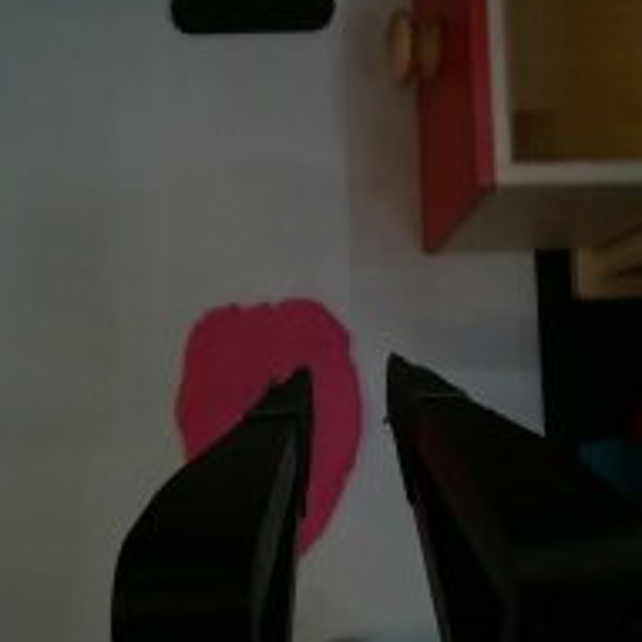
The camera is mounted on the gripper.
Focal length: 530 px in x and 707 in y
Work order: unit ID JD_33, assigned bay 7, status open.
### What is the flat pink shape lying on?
A pale, whitish surface

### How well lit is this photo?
The photo is dim and rather dark overall.

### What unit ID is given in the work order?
The unit ID given is JD_33.

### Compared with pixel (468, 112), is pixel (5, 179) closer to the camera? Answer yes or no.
No

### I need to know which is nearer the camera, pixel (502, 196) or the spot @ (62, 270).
Pixel (502, 196)

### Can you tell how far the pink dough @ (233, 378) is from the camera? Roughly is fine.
Approx. 0.28 m

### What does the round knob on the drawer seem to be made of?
The knob seems to be made of wood.

